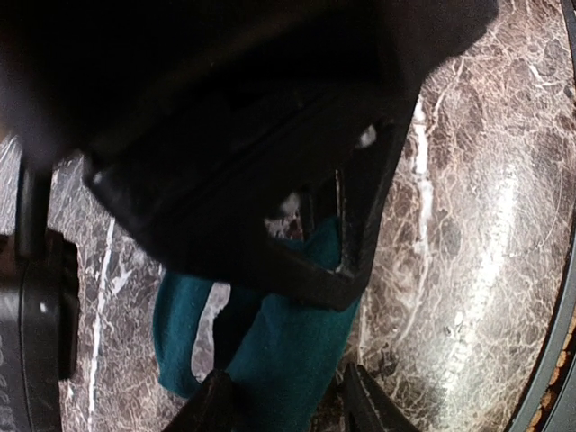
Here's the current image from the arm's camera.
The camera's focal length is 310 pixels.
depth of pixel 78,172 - 19.8 centimeters
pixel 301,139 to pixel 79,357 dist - 20.1 centimeters
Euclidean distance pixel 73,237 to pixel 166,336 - 11.6 centimeters
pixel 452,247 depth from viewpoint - 11.0 centimeters
